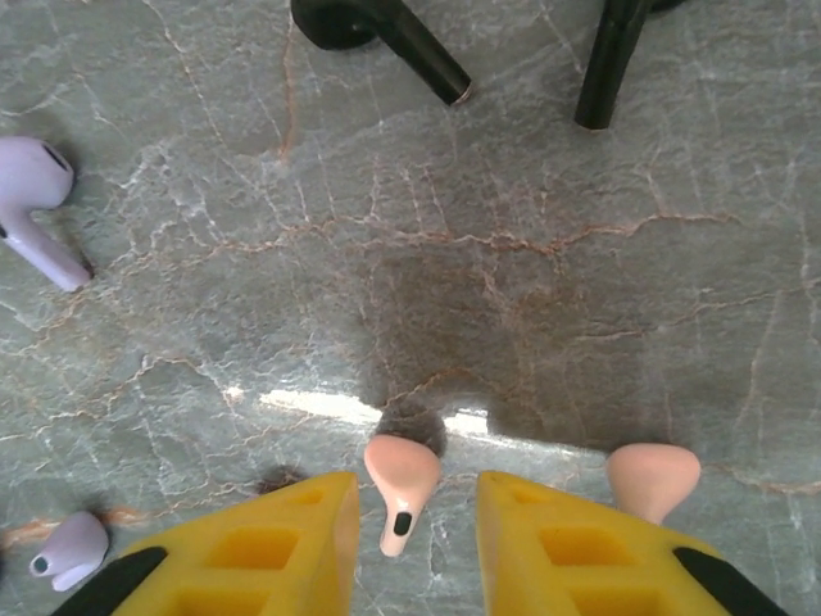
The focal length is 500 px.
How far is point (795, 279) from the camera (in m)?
0.086
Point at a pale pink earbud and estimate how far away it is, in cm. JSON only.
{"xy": [400, 479], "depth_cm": 10.5}
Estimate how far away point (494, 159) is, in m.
0.090
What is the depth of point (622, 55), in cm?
7.4
